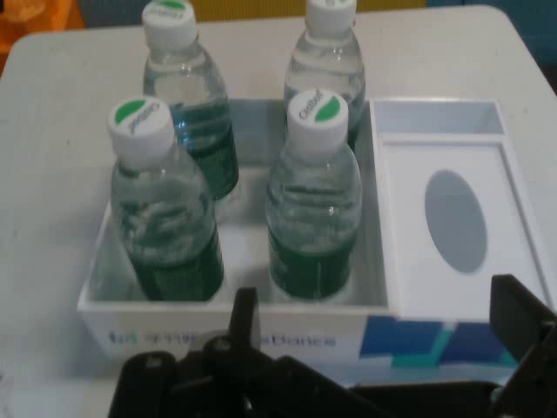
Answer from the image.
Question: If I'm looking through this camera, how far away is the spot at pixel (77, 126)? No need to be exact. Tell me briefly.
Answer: 54 cm or so.

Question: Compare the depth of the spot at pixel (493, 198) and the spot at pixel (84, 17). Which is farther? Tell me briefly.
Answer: That's the spot at pixel (84, 17).

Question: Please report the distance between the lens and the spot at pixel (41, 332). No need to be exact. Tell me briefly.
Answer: Estimated at 40 cm.

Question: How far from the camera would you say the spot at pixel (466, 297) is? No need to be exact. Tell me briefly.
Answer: About 33 cm from the camera.

